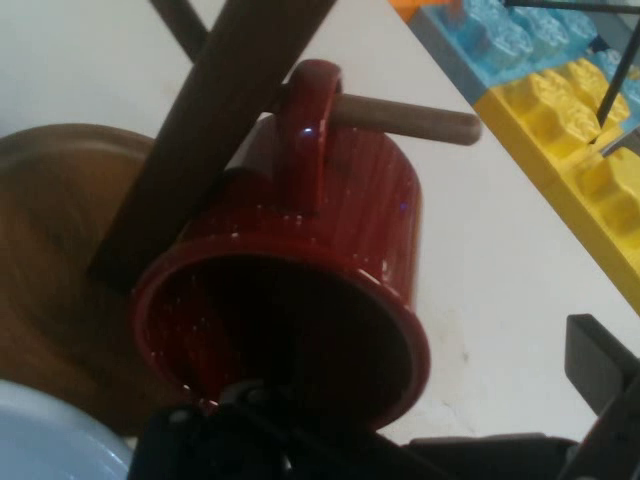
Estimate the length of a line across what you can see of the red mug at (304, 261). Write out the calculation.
True span ≈ 9.1 cm
Opposite edges: (211, 193), (428, 353)
Span in pixels = √((428 − 211)² + (353 − 193)²) = 270 px
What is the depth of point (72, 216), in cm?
27.5
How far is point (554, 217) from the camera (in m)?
0.53
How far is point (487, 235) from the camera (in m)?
0.46
